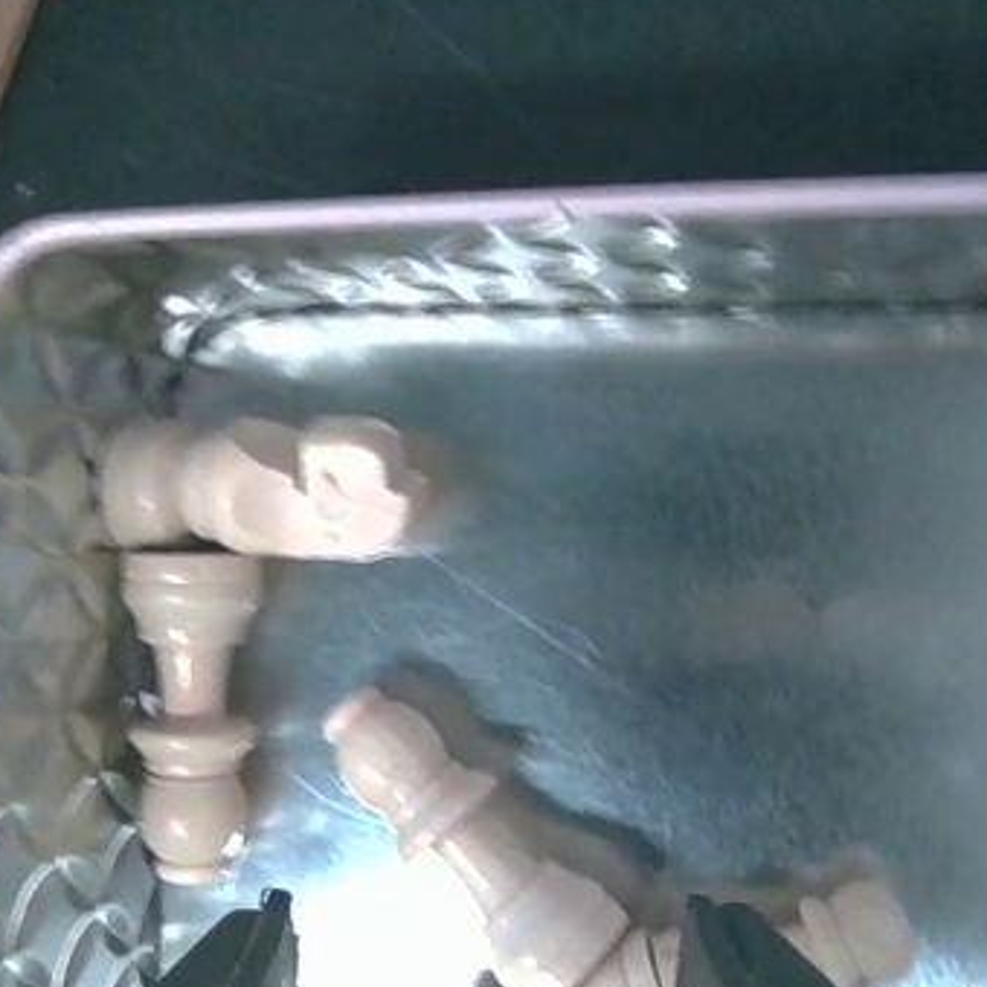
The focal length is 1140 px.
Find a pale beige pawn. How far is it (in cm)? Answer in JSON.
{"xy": [555, 921], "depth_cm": 12.9}
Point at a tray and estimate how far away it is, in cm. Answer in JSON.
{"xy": [936, 523], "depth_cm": 13.0}
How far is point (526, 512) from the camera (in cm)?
14.2
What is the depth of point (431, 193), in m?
0.147
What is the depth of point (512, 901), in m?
0.131
